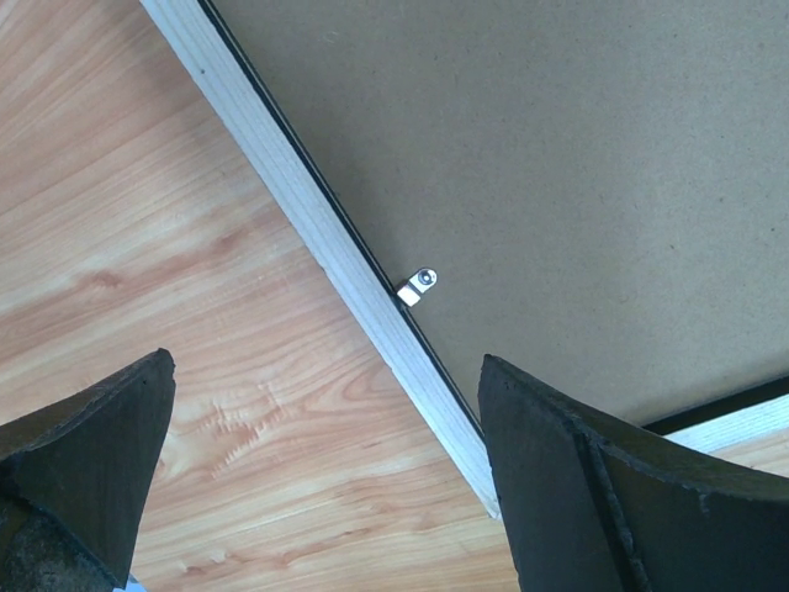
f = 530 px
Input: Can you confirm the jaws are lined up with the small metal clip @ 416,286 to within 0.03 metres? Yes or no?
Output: no
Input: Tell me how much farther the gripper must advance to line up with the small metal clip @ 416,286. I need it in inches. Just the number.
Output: 2
